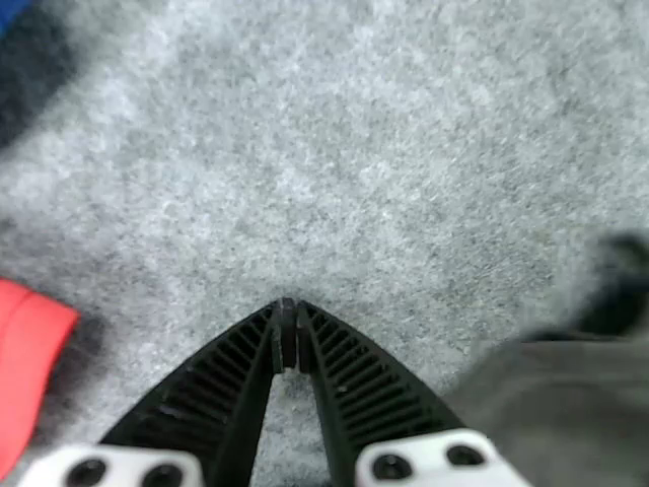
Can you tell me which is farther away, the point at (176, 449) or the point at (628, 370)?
point at (628, 370)
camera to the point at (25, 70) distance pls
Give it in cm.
9.8
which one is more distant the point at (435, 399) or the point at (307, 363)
point at (307, 363)
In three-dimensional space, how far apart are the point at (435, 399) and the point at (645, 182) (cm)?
8.3
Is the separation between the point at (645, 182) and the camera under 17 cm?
Yep.
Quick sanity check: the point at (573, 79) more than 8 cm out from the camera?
Yep.
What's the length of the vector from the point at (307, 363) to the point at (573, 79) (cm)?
9.3
